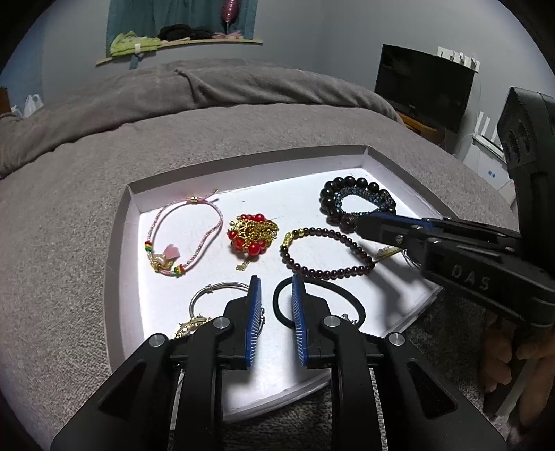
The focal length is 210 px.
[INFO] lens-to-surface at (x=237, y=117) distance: 41 cm
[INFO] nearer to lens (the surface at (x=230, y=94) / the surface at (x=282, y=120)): The surface at (x=282, y=120)
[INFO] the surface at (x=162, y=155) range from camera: 27 cm
